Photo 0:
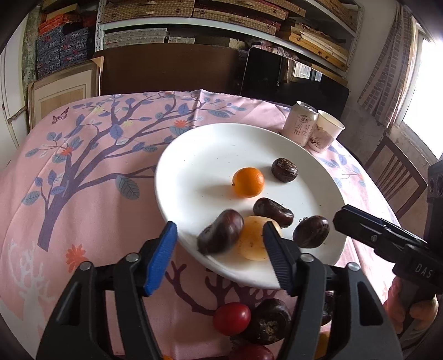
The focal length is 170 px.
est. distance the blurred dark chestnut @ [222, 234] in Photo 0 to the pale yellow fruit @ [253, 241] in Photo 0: 3 cm
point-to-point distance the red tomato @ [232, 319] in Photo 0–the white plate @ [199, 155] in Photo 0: 20 cm
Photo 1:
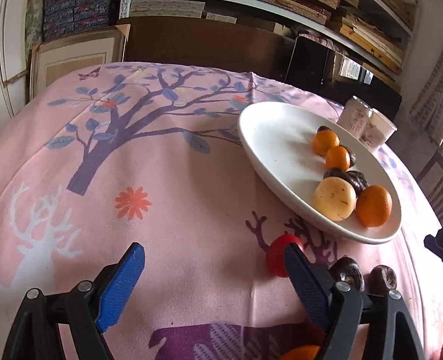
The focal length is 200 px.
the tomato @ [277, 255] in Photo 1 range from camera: 13 cm
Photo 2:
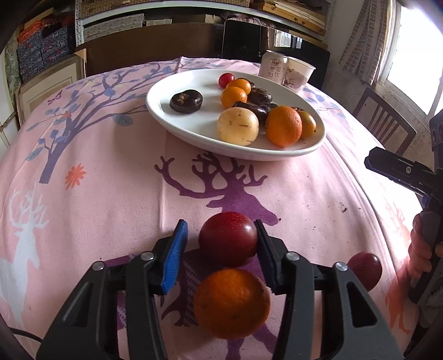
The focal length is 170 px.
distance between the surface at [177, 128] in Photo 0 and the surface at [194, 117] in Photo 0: 5 cm
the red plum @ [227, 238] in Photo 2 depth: 10 cm
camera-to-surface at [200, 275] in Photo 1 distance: 13 cm
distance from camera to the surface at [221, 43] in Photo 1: 88 cm
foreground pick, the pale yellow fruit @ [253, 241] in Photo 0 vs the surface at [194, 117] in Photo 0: the pale yellow fruit @ [253, 241] in Photo 0
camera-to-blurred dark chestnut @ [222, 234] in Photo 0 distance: 12 cm
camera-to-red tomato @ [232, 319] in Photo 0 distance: 10 cm
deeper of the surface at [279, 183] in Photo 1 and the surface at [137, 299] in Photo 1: the surface at [279, 183] in Photo 1
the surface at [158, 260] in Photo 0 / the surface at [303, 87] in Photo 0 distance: 129 cm
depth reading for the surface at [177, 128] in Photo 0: 30 cm
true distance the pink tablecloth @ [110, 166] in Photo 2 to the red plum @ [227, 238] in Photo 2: 14 cm
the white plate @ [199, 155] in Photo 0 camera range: 24 cm
